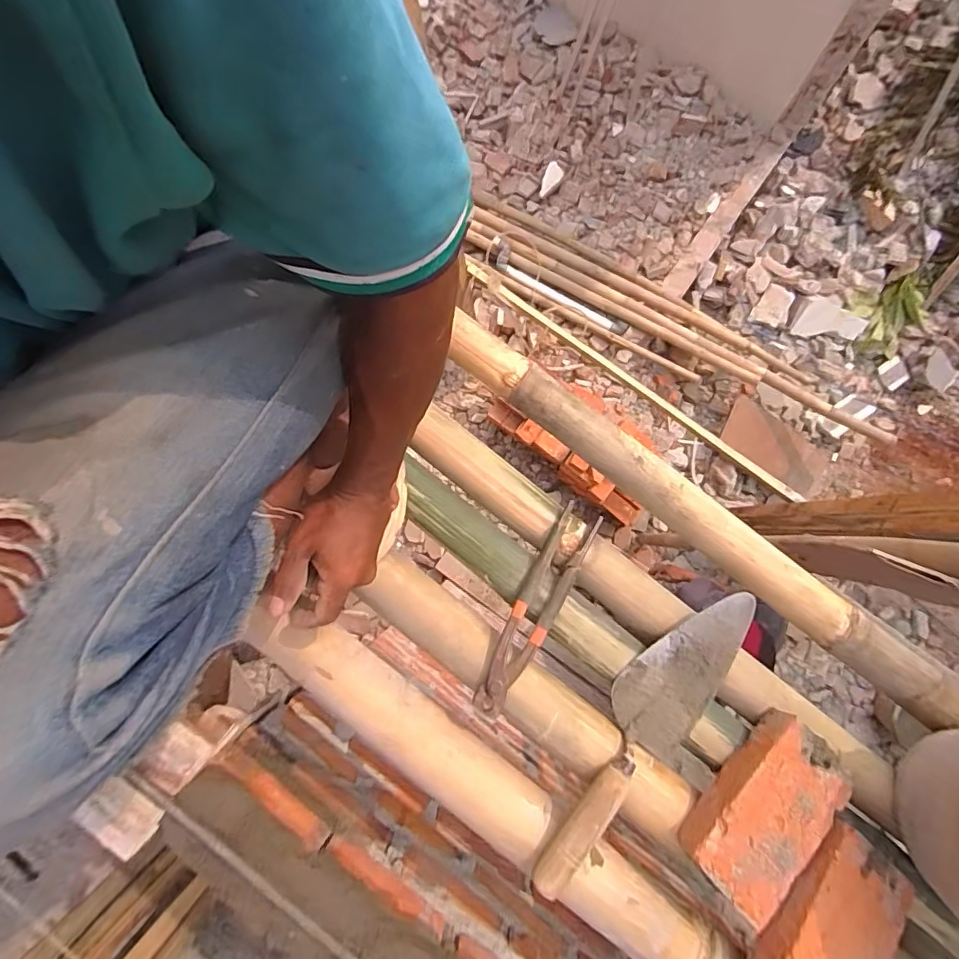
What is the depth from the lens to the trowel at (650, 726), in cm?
50.1
